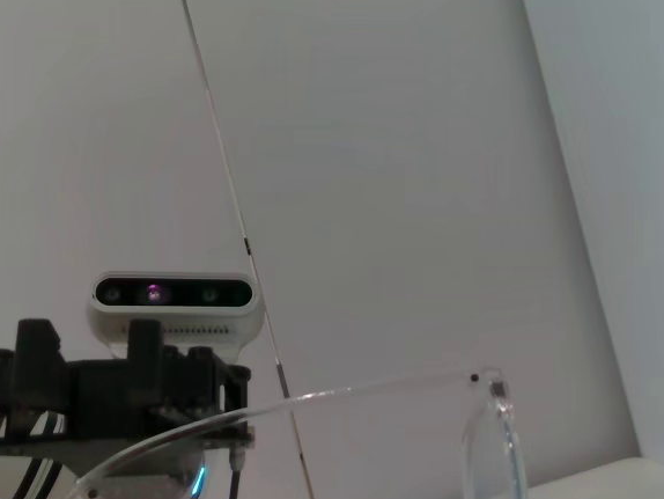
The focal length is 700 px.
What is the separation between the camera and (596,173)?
795 millimetres

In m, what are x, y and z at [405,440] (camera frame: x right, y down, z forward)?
(0.089, 0.230, 0.847)

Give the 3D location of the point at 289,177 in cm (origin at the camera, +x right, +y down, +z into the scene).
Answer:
(-4.9, -8.3, 80.8)

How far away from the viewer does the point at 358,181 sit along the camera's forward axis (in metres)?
0.822

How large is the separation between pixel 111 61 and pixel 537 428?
0.662 metres

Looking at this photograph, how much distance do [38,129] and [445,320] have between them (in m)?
0.509

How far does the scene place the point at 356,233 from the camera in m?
0.825

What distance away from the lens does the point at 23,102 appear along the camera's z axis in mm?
760

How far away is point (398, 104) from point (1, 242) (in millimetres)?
466

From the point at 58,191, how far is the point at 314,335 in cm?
32.5

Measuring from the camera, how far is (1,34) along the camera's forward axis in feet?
2.472

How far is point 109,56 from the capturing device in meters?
0.770

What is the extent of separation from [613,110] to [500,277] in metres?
0.233

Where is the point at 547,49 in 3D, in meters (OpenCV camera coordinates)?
(0.245, -0.227, 0.798)

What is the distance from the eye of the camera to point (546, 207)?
2.824ft

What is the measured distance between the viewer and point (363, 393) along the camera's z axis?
2.728 feet

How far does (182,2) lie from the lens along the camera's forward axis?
0.777 metres

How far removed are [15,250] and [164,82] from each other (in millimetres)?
243
